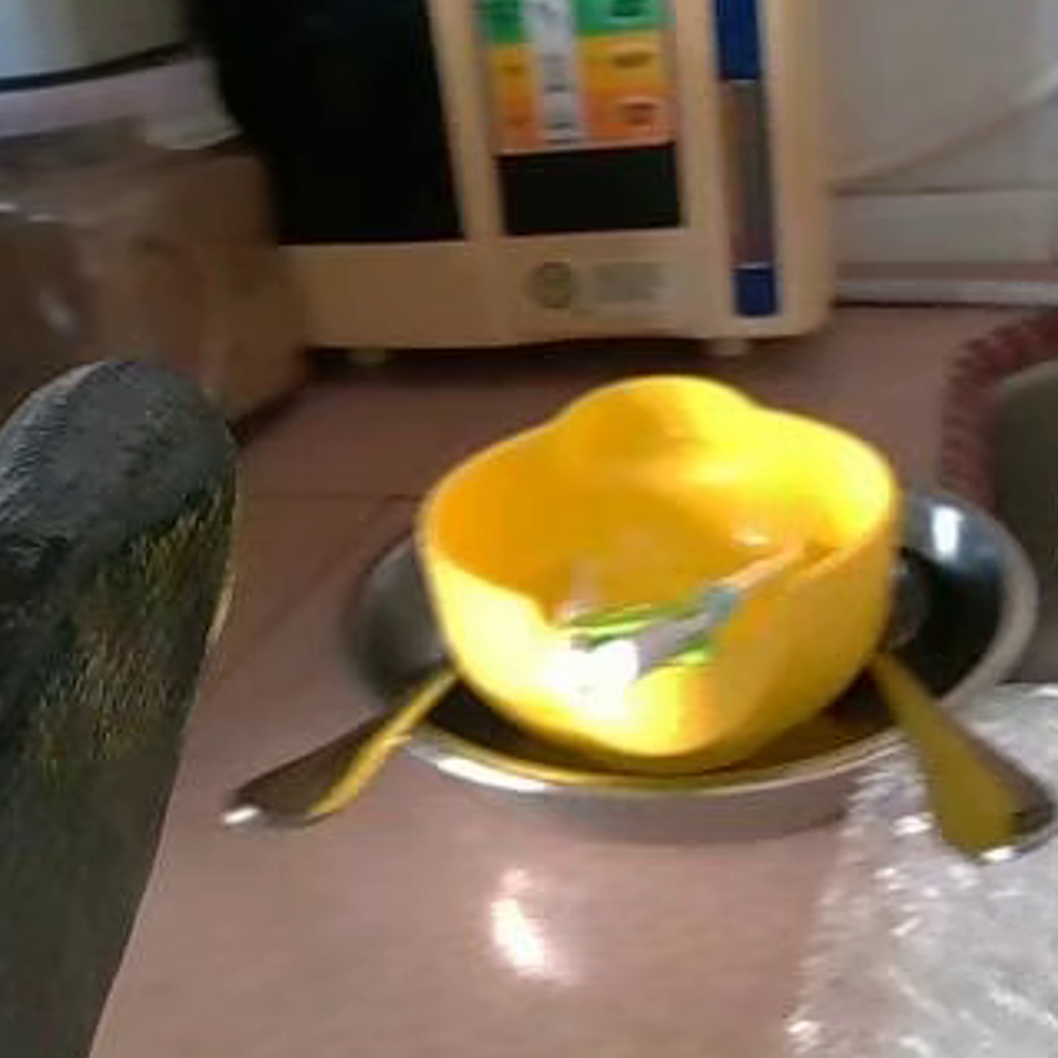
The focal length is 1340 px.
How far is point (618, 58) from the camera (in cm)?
48.4
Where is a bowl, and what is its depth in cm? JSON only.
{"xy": [661, 489], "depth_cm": 36.2}
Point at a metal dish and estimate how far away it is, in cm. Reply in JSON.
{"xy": [963, 595], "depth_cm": 32.1}
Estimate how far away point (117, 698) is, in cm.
7.7
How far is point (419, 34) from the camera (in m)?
0.497
